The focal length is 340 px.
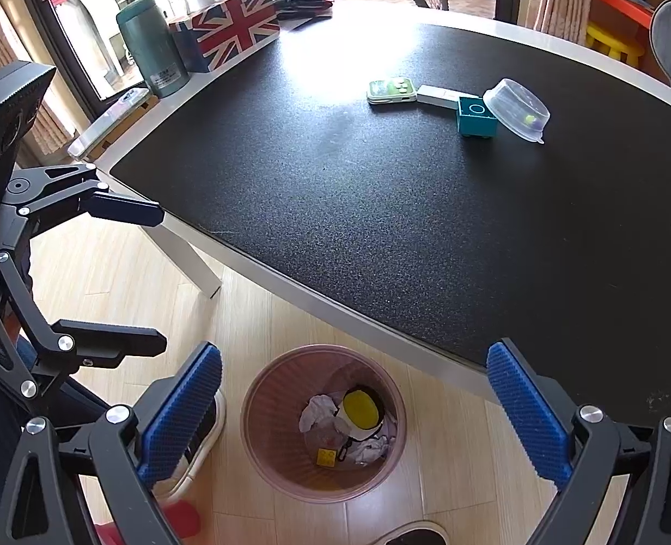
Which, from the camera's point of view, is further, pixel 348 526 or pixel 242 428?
pixel 348 526

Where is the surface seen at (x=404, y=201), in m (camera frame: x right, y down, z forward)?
(0.047, -0.048, 0.221)

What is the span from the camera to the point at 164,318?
74.8 centimetres

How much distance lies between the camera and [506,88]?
0.681 ft

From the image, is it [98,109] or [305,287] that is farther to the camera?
[98,109]

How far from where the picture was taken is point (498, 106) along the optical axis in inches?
8.48

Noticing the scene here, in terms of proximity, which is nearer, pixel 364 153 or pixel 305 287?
pixel 305 287

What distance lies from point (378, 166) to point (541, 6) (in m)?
1.302

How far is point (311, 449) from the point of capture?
1.763 feet

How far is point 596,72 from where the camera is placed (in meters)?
0.284

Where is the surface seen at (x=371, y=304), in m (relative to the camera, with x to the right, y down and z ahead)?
(0.020, 0.018, 0.188)

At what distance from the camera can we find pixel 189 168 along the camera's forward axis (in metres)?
0.285

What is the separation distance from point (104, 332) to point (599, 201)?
31.8 centimetres

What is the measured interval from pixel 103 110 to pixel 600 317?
2.102 m

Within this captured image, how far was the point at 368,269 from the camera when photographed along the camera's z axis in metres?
0.199

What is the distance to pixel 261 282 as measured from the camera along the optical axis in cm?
23.4

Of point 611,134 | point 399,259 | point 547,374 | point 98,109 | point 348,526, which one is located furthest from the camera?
point 98,109

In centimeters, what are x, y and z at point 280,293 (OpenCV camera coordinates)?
(-3.8, 1.4, 22.6)

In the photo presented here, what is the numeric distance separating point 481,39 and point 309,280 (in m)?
0.416

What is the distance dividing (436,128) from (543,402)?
0.243 metres

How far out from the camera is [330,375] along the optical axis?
0.540m

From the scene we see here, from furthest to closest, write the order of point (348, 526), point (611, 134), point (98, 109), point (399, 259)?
point (98, 109) > point (348, 526) > point (611, 134) > point (399, 259)

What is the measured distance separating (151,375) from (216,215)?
62.7 centimetres
